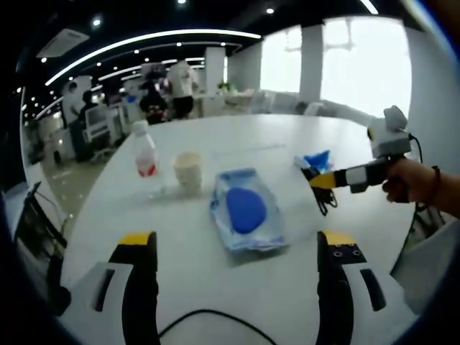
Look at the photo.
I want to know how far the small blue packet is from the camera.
43.3 centimeters
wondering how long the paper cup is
9.1 centimeters
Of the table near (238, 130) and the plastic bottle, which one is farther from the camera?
The table
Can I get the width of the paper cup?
5.4 centimeters
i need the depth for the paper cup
29.9 centimeters
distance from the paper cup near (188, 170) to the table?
51.7 centimeters
